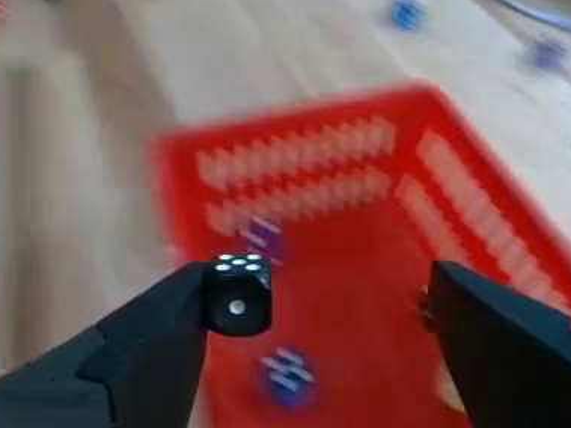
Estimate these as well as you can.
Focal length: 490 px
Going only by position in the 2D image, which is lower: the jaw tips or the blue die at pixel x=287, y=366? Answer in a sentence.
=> The blue die at pixel x=287, y=366 is lower in the 2D image.
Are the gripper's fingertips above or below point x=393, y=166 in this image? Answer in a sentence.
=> In the image, the gripper's fingertips are below point x=393, y=166.
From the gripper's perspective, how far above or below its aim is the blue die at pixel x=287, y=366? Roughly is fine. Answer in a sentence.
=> It's 0.06 metres down.
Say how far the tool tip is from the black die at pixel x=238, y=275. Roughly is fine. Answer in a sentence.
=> The gap is 0.02 metres.
